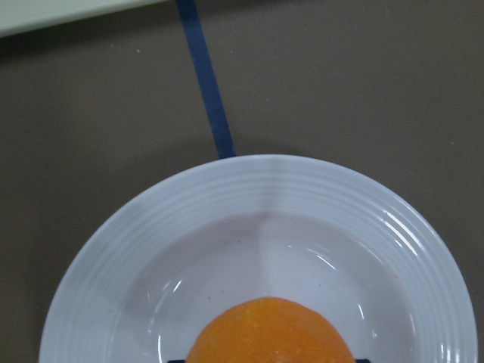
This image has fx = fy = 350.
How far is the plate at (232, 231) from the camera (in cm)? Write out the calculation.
True size: about 19.7 cm
Edge pixels: (75, 259), (452, 259)
Size in pixels = 452 - 75 = 377 px
Depth = focal length * true size / size in pixels = 350 * 19.7 / 377 = 18.3 cm
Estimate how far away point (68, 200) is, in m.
0.20
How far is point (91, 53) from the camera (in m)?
0.20
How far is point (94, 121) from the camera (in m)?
0.20
